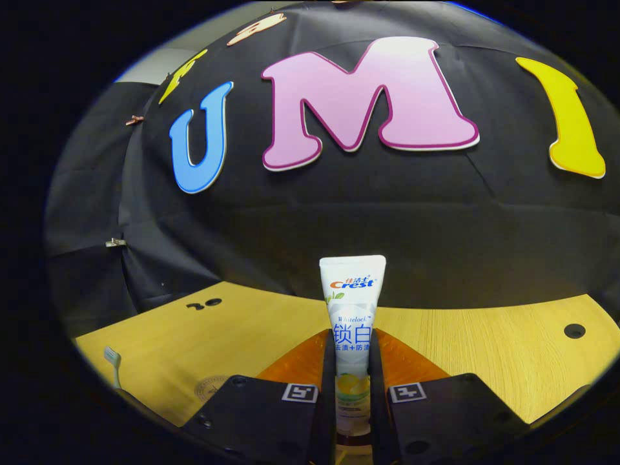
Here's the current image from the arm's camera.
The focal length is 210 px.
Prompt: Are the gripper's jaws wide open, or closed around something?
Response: Closed around something

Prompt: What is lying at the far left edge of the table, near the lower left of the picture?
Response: It is a toothbrush with a pale green head.

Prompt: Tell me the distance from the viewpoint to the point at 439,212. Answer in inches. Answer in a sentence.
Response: I'd say 10.3 inches.

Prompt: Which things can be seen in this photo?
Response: Toothpaste tube, toothbrush, colourful letters, black cloth, wooden table, gripper

